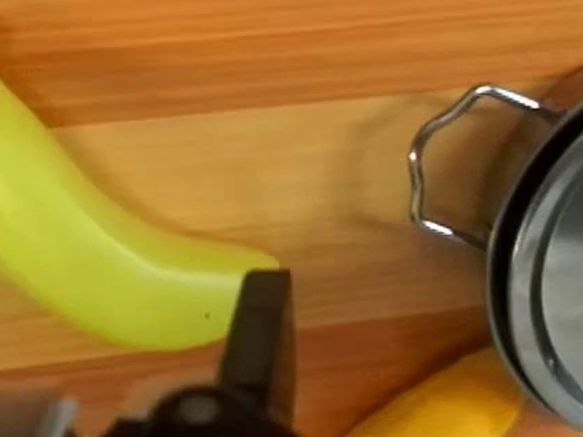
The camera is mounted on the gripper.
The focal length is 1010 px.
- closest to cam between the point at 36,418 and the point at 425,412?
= point at 36,418
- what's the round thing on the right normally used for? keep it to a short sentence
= it's normally used for cooking food.
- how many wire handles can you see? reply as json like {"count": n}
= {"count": 1}
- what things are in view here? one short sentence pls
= there's a yellow-green banana, a metal pot, a rounded orange-yellow thing and part of a dark gripper over a wooden surface.
